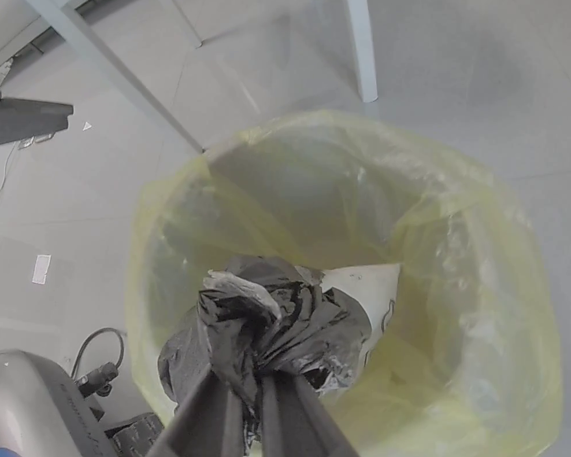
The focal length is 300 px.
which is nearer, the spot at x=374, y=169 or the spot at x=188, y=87 spot at x=374, y=169
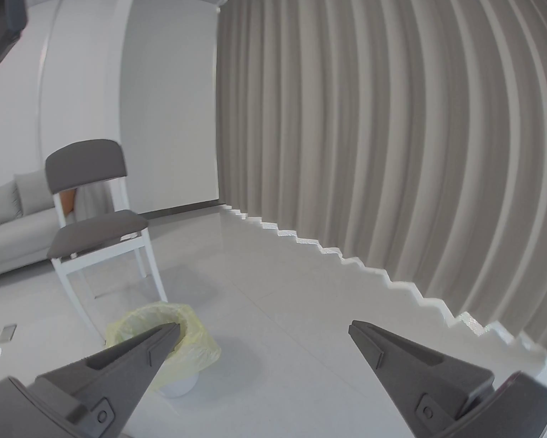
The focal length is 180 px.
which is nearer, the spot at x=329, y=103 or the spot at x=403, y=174 spot at x=403, y=174
